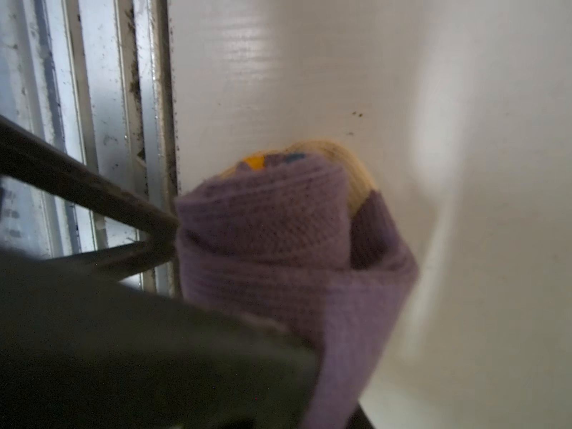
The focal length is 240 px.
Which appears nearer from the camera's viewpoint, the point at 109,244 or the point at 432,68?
the point at 432,68

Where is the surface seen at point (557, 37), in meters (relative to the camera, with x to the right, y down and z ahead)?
(0.076, -0.047, 0.070)

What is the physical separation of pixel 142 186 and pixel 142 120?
29 mm

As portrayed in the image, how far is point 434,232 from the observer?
8.9 centimetres

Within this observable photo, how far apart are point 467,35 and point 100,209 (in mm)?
133

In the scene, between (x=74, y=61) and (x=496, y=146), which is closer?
(x=496, y=146)

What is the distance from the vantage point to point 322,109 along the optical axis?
0.089 m

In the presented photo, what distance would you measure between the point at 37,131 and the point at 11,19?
0.049 m

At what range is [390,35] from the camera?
0.080 metres

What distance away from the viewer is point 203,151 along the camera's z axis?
0.104 meters

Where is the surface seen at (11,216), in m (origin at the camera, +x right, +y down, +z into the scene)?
(-0.164, 0.001, 0.137)

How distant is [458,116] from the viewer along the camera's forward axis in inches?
3.13

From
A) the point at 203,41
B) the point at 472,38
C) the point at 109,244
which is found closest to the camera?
the point at 472,38

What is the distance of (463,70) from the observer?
0.077 metres

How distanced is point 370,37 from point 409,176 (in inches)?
1.83

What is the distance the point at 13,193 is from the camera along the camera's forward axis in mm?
133

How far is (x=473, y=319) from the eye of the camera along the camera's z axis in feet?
0.304

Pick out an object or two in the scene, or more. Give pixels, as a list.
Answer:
- purple sock (260, 241)
